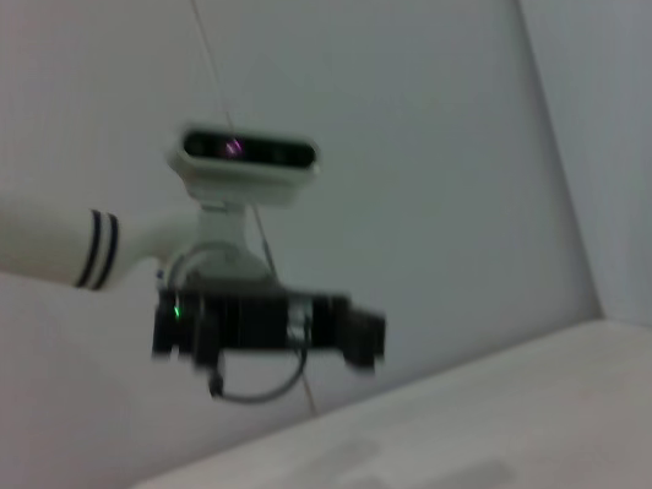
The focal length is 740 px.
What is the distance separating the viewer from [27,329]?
771 mm

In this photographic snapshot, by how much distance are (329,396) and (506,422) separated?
25.4 centimetres

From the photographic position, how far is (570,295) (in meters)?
0.951

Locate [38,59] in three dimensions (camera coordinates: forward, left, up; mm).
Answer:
(742, 282, 182)

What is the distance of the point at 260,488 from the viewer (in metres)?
0.686

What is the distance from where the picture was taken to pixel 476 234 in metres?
0.902

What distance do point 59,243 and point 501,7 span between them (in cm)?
58.7

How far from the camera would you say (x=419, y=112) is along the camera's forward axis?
0.861 meters

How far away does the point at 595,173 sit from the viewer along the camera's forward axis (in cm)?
83.0

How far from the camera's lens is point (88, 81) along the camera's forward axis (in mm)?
757

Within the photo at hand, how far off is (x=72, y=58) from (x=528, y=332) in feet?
2.031

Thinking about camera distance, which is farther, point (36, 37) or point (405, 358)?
point (405, 358)

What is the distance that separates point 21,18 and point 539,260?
645mm

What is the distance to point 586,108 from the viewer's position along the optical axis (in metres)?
0.803

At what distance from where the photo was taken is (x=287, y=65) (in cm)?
80.8

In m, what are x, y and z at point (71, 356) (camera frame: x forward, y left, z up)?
(0.789, 0.264, -0.116)

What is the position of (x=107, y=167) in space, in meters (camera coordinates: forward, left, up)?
(0.774, 0.225, 0.080)

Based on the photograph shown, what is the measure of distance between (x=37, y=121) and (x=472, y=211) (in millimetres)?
493

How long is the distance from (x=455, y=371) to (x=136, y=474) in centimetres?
37.5
